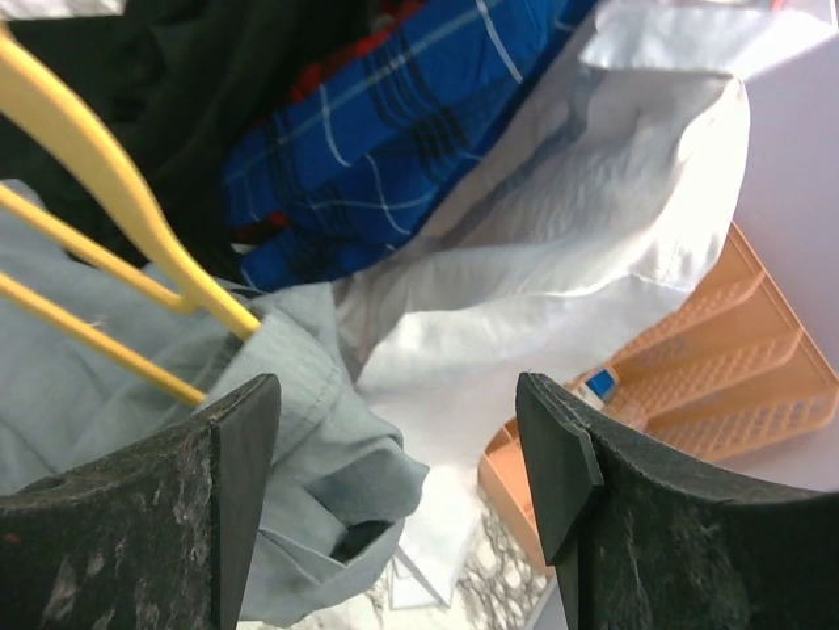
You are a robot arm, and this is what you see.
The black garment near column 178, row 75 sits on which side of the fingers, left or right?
The answer is left.
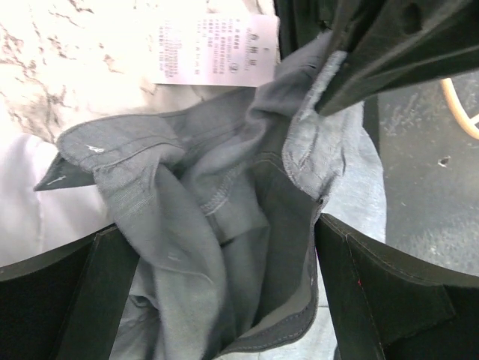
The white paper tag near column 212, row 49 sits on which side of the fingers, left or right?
The answer is left.
